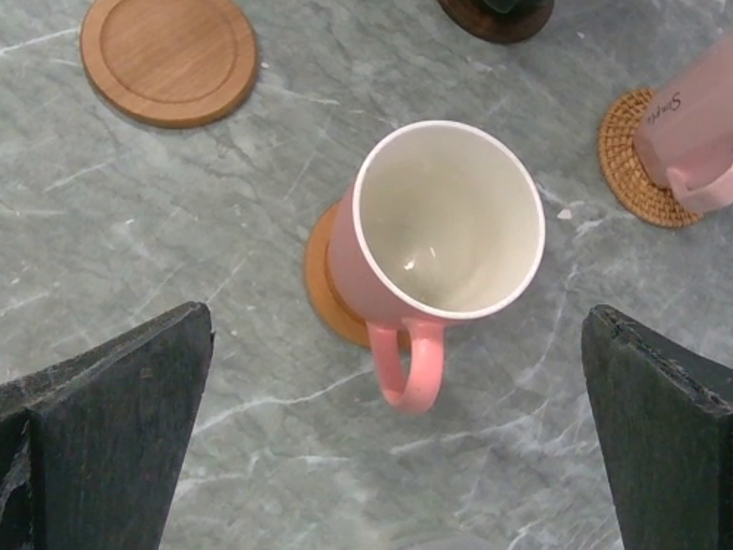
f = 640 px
* **more distant: the surface at x=729, y=175 or the surface at x=300, y=186:** The surface at x=300, y=186.
* **the surface at x=56, y=109 camera depth:** 33 centimetres.
* **the surface at x=294, y=380 vs the surface at x=387, y=178 closest:** The surface at x=387, y=178.
* **larger camera distance the surface at x=506, y=388 or the surface at x=523, y=199:** The surface at x=506, y=388.
* **the surface at x=523, y=199 ↔ the surface at x=729, y=175 distance:** 12 centimetres.
